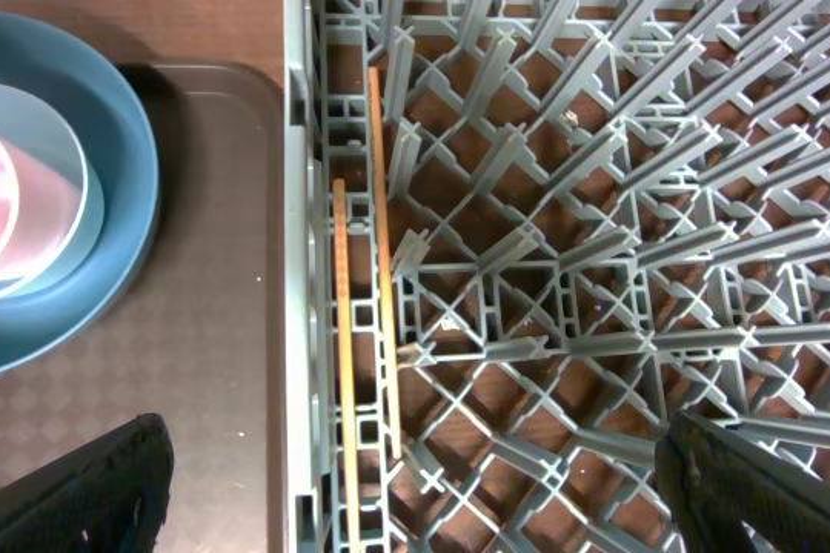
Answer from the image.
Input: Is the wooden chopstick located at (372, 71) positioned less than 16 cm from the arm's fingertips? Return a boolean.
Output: False
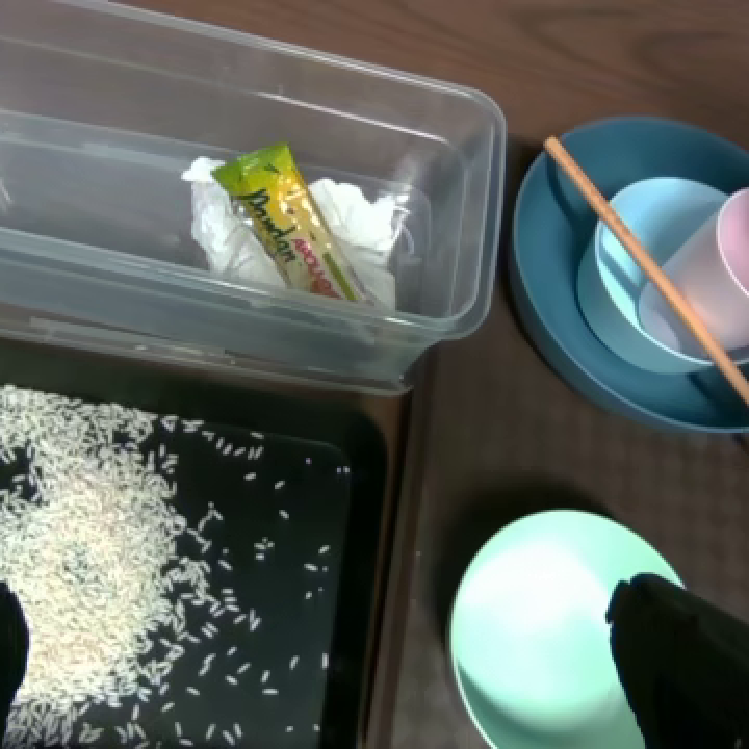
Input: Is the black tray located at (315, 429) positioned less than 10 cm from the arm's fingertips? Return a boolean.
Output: False
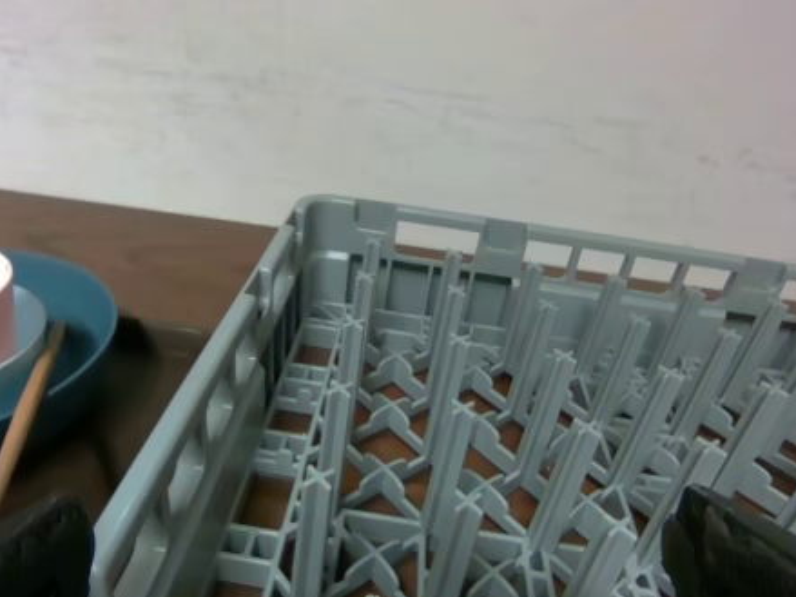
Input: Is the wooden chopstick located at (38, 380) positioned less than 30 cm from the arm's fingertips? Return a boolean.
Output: True
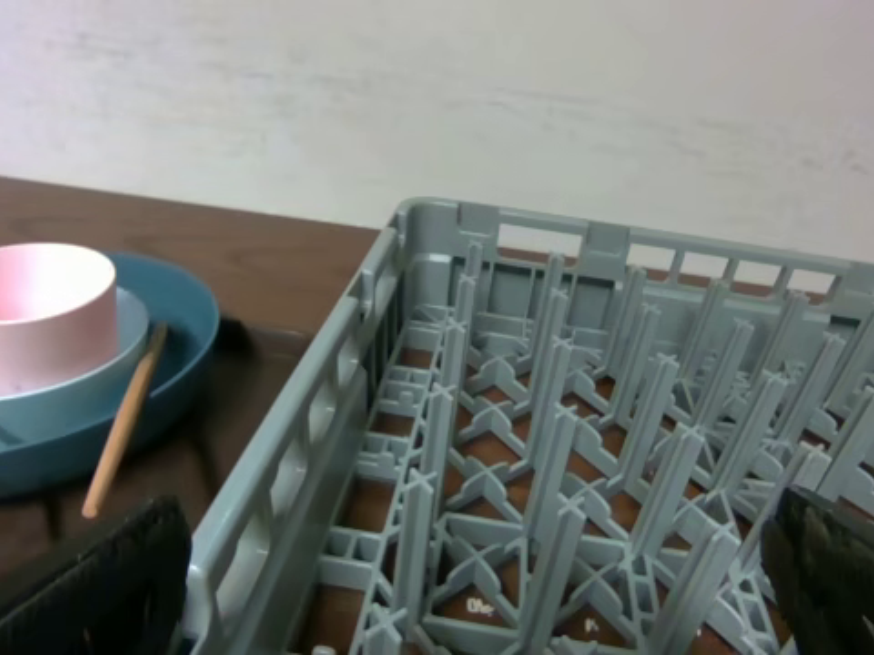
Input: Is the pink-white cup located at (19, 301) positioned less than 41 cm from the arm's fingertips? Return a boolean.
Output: True
